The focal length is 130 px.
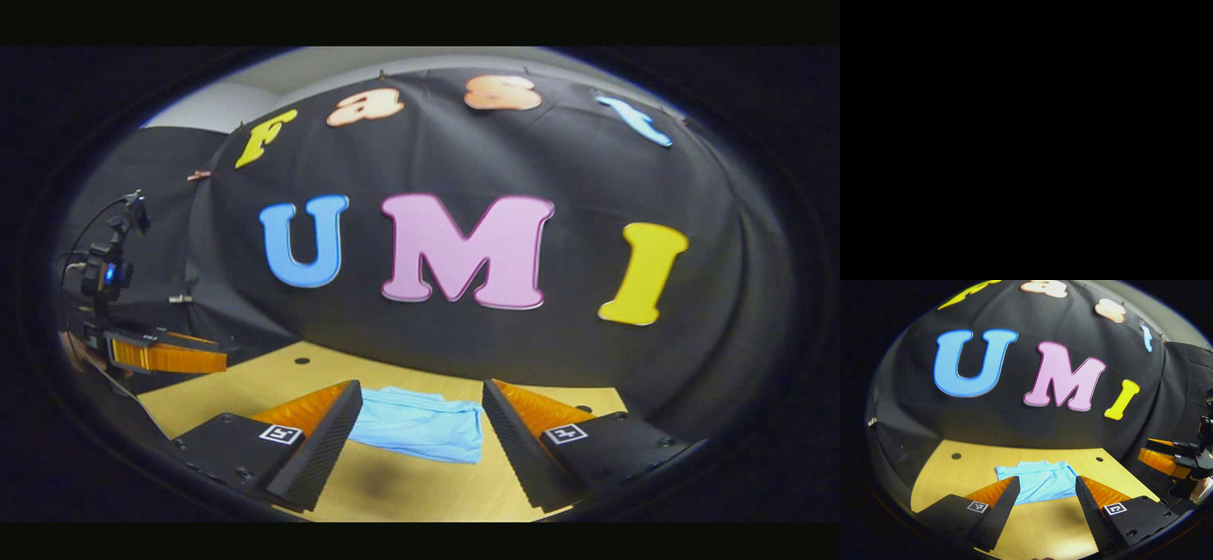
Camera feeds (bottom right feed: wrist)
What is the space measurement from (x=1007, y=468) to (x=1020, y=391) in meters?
0.394

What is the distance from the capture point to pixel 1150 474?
1.516ft

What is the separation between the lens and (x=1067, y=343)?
1.261 ft

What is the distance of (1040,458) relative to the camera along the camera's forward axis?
2.189 ft

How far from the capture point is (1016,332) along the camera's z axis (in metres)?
0.341

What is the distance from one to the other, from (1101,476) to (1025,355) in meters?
0.767

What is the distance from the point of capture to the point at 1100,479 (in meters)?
0.517

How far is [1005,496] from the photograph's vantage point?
0.098m

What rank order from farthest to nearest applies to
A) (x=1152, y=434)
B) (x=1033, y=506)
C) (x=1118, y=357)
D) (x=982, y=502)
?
(x=1152, y=434) → (x=1118, y=357) → (x=1033, y=506) → (x=982, y=502)

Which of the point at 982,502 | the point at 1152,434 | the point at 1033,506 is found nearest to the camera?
the point at 982,502

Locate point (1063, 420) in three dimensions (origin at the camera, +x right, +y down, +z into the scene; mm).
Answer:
(180, 3, 595)

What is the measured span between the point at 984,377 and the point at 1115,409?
2.310ft

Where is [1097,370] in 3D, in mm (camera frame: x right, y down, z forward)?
(300, -257, 455)

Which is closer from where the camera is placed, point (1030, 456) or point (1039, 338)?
point (1039, 338)

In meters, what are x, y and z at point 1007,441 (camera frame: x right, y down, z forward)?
(-0.105, 0.123, 0.642)

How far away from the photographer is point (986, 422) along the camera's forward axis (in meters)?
0.551

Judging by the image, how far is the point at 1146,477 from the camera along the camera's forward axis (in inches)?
19.42

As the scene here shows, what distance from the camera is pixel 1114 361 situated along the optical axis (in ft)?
1.437

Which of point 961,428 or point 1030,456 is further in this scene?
point 1030,456

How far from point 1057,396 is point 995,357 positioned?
0.310 meters

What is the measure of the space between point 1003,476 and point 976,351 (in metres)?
0.574

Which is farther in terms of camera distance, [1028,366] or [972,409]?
[972,409]

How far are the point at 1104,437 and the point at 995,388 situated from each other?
2.431ft
